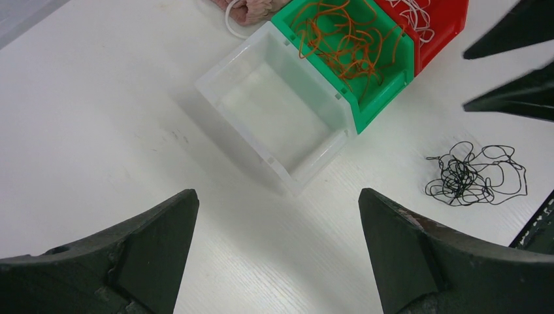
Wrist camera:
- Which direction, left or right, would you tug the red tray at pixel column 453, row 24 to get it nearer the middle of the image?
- Left.
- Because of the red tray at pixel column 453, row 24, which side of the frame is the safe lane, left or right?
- Left.
